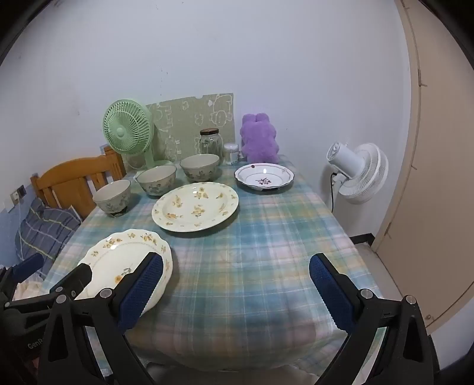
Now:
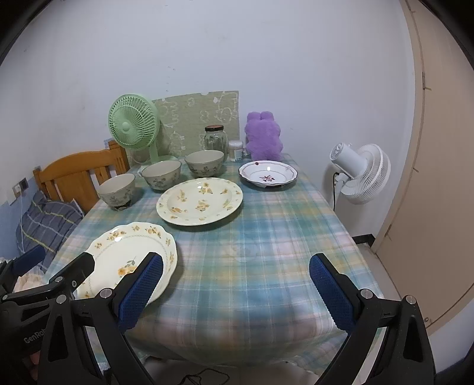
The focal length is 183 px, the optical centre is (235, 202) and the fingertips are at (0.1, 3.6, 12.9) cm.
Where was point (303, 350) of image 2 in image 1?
[305, 354]
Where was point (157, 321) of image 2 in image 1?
[154, 328]
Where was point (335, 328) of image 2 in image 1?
[335, 331]
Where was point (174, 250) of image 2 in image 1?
[169, 258]
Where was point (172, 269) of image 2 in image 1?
[168, 277]
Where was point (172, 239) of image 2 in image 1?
[168, 246]
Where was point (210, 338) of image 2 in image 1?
[207, 345]
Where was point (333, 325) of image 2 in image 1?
[333, 328]
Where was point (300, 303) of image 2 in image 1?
[298, 308]
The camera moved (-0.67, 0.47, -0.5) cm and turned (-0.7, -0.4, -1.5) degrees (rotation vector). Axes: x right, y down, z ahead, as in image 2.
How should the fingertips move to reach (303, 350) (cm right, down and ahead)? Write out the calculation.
Match in image 1: (305, 354)
Lens distortion: too large to triangulate
Depth by eye ≈ 19.5 cm
Right of the camera ≈ 10.4 cm
Down from the camera ≈ 22.4 cm
Offset = (right, down, depth) − fingertips = (10.4, 22.4, 19.5) − (0.1, 3.6, 12.9) = (10.3, 18.8, 6.6) cm
If I closed now, would that point be between the fingertips? no
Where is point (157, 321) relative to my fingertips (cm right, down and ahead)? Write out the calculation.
Match in image 1: (154, 328)
Lens distortion: too large to triangulate
Depth by eye ≈ 20.7 cm
Right of the camera ≈ -11.4 cm
Down from the camera ≈ 17.2 cm
Offset = (right, down, depth) − fingertips = (-11.4, 17.2, 20.7) − (0.1, 3.6, 12.9) = (-11.5, 13.6, 7.8) cm
If I closed now, would that point be between the fingertips? no
